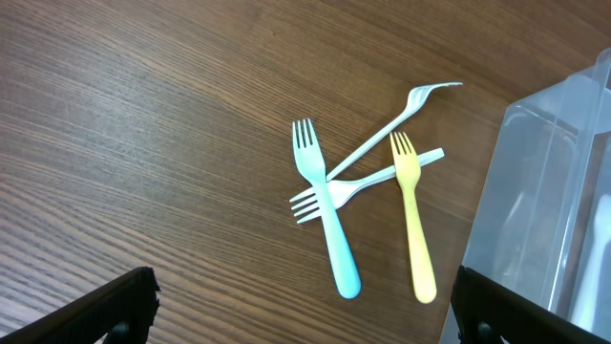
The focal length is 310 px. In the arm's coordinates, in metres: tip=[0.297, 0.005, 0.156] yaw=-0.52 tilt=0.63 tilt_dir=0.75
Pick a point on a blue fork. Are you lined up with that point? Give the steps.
Blue fork: pixel (329, 225)
Going straight down, the gripper lands at: (262, 239)
Offset right in the picture ≈ 0.056 m
Offset up in the picture ≈ 0.013 m
Picture right, in the arm's axes = (cos(yaw), sin(yaw)) = (cos(-0.52), sin(-0.52)) = (0.868, -0.497)
Picture up, in the arm's axes = (-sin(yaw), cos(yaw)) = (0.497, 0.868)
Move = offset right × picture right + offset up × picture up = 0.056 × (0.868, -0.497) + 0.013 × (0.497, 0.868) = (0.055, -0.017) m
Goal = tip + move = (0.297, 0.005) + (0.055, -0.017) = (0.352, -0.012) m
Length of the move = √(0.055² + (-0.017)²) = 0.058 m
Lined up (within 0.02 m)? 0.058 ≥ 0.02, so no
